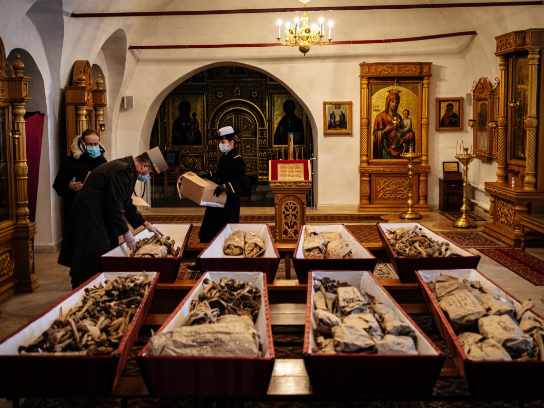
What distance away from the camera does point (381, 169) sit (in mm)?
13386

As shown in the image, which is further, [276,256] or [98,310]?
[276,256]

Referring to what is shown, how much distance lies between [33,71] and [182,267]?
3.32 m

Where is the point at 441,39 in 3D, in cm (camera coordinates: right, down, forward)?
(343, -333, 1332)

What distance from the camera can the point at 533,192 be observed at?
31.5 feet

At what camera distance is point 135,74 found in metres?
13.6

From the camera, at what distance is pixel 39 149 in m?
9.17

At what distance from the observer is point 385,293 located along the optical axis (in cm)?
391

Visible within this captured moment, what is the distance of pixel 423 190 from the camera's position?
44.1ft

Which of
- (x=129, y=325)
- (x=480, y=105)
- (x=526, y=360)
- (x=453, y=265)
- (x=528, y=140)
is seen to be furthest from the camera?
(x=480, y=105)

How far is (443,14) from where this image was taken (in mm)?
13110

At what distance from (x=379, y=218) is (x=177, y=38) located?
5.48 m

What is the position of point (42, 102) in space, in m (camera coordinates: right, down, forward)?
(-3.13, -1.39, 9.08)

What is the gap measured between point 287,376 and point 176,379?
0.54m

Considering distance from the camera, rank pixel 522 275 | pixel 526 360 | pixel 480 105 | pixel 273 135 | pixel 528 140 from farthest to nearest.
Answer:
pixel 273 135 → pixel 480 105 → pixel 528 140 → pixel 522 275 → pixel 526 360

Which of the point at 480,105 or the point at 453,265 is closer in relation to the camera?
the point at 453,265

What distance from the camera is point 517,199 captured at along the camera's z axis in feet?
31.5

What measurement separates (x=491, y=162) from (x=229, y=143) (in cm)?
693

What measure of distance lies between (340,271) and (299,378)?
1.35 metres

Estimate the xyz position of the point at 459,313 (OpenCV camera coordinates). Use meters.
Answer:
(1.04, 0.61, 3.66)

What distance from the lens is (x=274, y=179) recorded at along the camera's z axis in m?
9.33

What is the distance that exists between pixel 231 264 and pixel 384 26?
980 centimetres

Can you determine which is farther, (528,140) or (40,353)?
(528,140)
